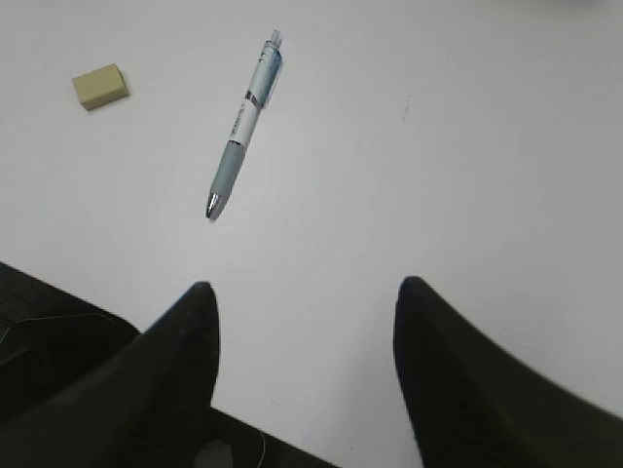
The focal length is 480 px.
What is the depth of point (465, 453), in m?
0.08
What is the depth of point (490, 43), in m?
0.35
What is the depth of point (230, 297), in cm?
30.1
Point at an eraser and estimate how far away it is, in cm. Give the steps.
Location: (100, 87)
Edge pixels: (76, 96), (124, 78)
Size in pixels = √((124 − 76)² + (96 − 78)²) = 51 px
Real size ≈ 3.4 cm
Distance = focal length × real size / size in pixels = 480 × 3.4 / 51 = 32.0 cm
